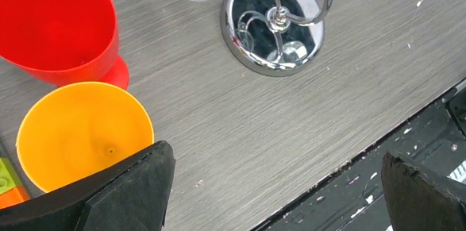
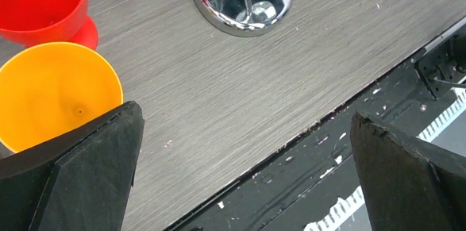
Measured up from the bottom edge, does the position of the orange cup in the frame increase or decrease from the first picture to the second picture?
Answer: increase
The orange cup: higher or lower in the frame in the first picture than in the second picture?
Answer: lower
